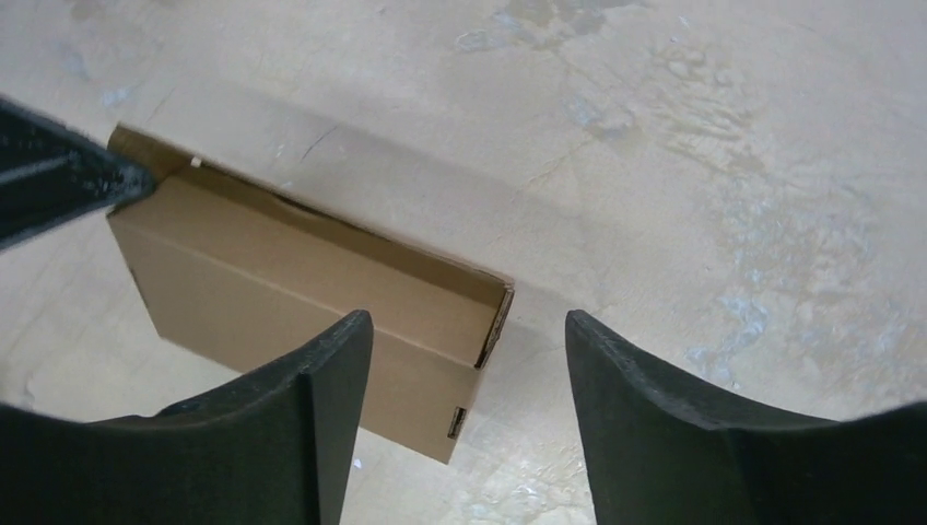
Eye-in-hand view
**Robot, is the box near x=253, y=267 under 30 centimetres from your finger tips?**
yes

